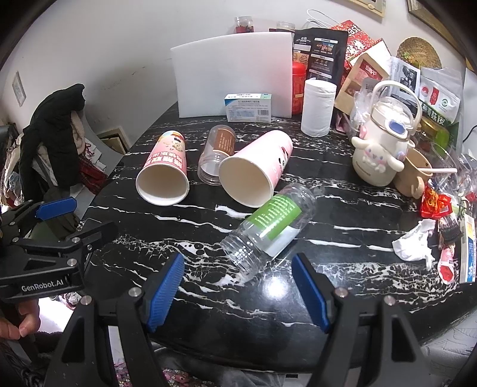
Question: In a nearest-first ordering of the brown label at (225, 141) and the green label at (268, 226) by distance from the camera, would placing the green label at (268, 226) second be wrong or correct?
Answer: wrong

Question: If a photographer sorted just the green label at (268, 226) and the brown label at (225, 141) into near and far layers, would the green label at (268, 226) go in the background or the foreground?
Answer: the foreground

